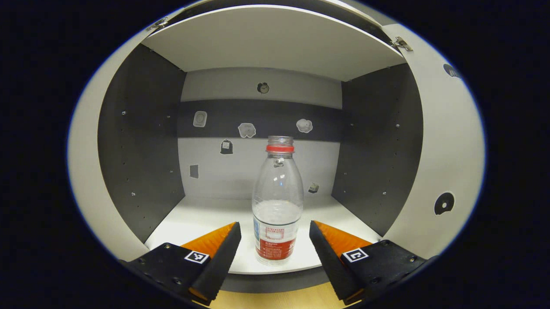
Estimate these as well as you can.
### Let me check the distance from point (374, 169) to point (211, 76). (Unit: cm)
Around 49.4 cm

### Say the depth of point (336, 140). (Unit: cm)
Around 38.6 cm

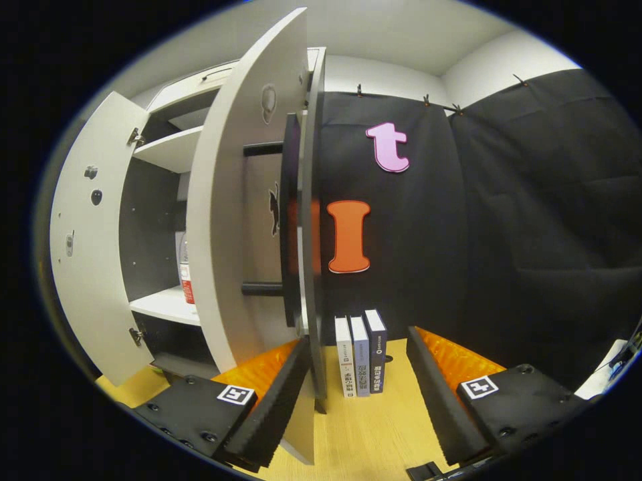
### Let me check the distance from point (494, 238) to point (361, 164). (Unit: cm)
Around 67.1 cm

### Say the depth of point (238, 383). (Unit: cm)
Around 7.9 cm

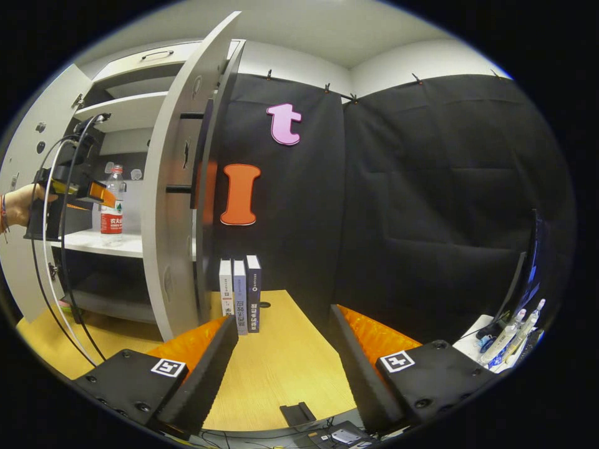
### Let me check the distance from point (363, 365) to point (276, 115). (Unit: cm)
Around 109.5 cm

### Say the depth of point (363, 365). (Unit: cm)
Around 6.8 cm

